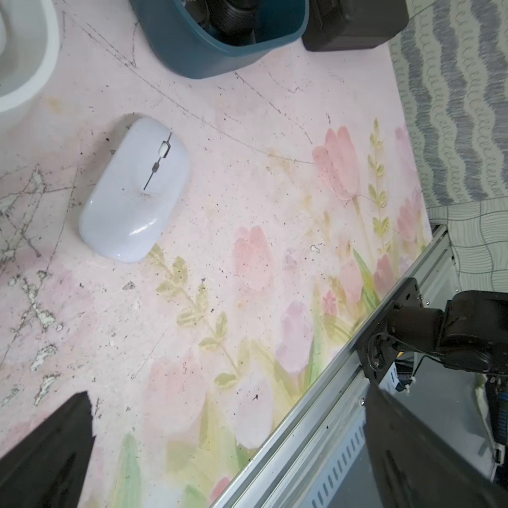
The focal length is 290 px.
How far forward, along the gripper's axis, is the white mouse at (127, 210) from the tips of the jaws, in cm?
13.3
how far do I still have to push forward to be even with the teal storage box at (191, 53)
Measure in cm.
19.7
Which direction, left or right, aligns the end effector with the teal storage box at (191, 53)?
left
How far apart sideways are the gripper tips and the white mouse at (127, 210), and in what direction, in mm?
left: 74
